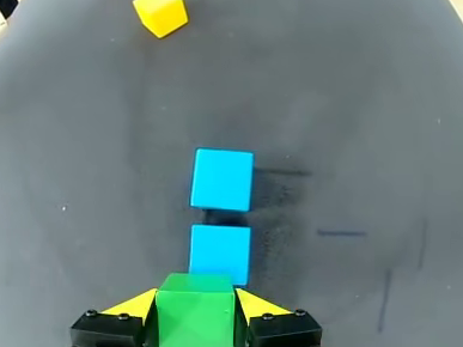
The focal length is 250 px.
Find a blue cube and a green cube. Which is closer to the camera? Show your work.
Blue cube: at (223, 178), depth: about 12.9 cm
Green cube: at (195, 304), depth: about 9.0 cm
Compare the depths: 9.0 < 12.9
Closer to the camera: green cube
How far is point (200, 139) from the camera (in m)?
0.16
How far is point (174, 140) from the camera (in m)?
0.16
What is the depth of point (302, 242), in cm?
14.8
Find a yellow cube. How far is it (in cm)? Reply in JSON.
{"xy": [162, 11], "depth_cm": 15.0}
